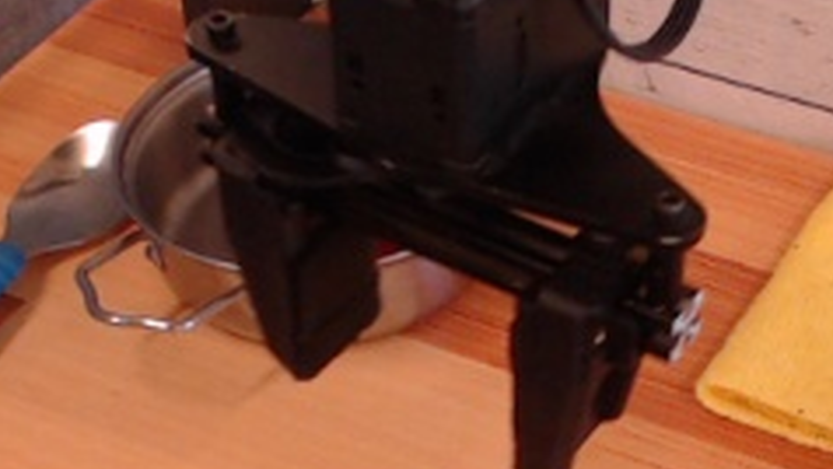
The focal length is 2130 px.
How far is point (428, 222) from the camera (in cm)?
37.2
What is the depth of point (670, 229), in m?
0.344
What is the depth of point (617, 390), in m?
0.396
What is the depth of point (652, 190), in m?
0.350
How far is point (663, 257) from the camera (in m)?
0.349
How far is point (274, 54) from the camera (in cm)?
37.2
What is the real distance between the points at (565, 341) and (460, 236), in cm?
2.9
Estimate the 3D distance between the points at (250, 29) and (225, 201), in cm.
3.1
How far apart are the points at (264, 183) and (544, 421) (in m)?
0.065
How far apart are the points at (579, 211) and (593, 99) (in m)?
0.030
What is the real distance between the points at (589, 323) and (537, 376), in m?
0.018
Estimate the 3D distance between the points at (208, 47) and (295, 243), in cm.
3.8
